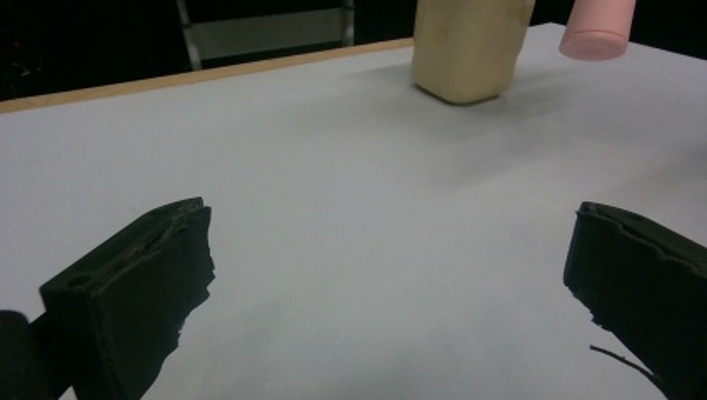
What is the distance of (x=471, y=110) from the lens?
343 mm

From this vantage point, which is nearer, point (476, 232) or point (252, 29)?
point (476, 232)

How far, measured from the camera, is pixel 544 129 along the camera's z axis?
31.5 cm

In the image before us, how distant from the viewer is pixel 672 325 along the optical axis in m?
0.065

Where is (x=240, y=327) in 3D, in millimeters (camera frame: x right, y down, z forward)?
(-50, 57, 162)

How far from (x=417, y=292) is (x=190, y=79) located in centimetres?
41.0

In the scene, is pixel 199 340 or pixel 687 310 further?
pixel 199 340

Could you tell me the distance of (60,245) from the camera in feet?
0.649

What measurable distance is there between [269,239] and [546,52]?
47.4 cm

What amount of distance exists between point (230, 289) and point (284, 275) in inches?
1.04

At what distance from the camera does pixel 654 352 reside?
69mm

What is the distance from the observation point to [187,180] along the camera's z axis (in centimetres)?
24.7

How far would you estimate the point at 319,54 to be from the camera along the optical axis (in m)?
0.528

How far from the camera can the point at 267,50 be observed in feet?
5.642

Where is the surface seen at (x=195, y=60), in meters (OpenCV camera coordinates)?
(-0.679, -0.603, 1.551)

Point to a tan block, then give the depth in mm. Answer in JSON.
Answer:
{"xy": [471, 45], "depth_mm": 308}

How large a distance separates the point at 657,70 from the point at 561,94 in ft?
0.565

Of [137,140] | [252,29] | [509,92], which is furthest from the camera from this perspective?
[252,29]
